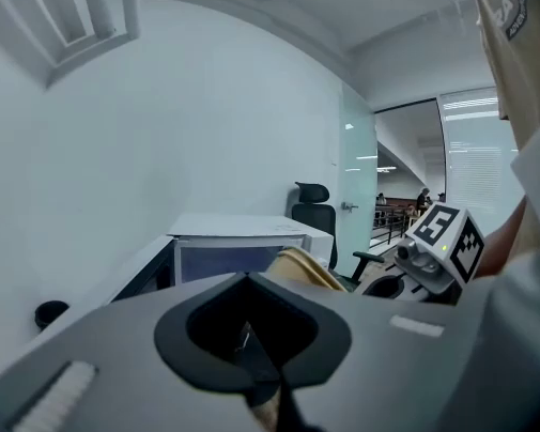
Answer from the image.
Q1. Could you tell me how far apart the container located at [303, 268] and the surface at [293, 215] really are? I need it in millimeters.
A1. 884 mm

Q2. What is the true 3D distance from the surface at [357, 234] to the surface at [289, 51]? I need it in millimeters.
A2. 2079 mm

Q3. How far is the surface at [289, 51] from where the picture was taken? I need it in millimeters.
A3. 1065 mm

